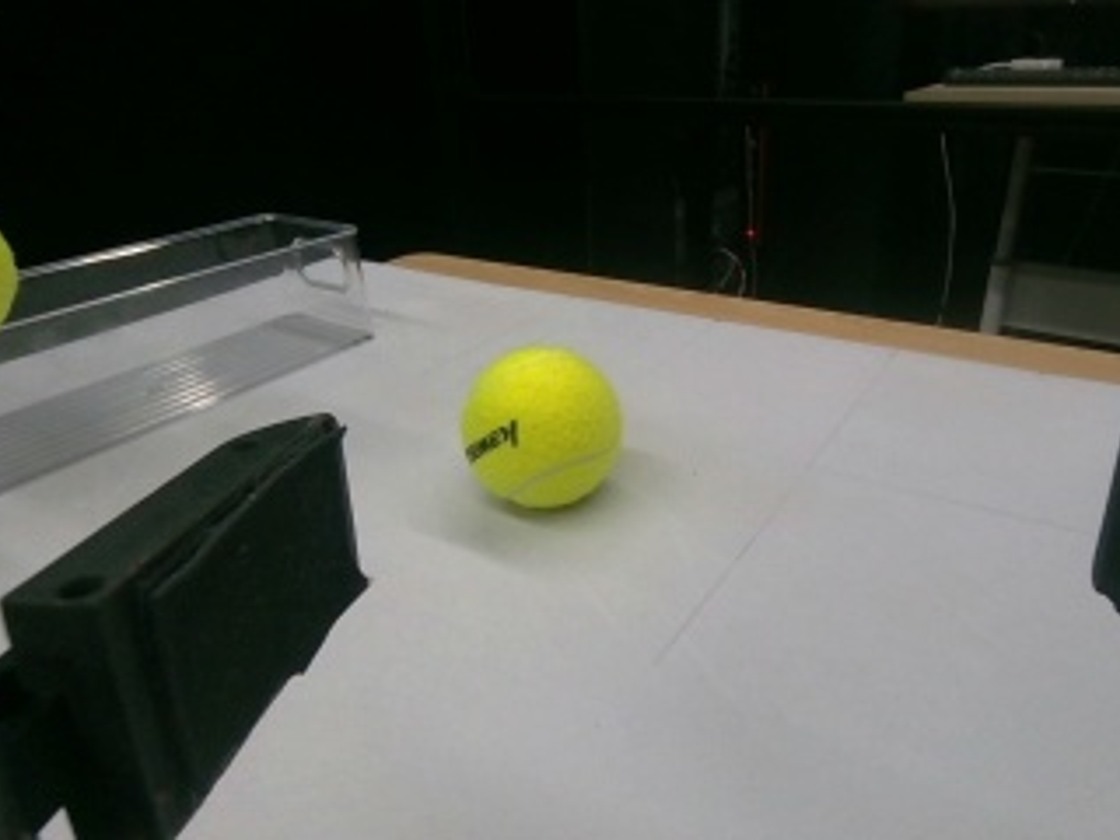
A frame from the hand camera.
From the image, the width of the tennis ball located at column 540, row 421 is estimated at sixty-one millimetres.
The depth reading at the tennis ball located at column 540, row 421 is two hundred eighty-five millimetres.
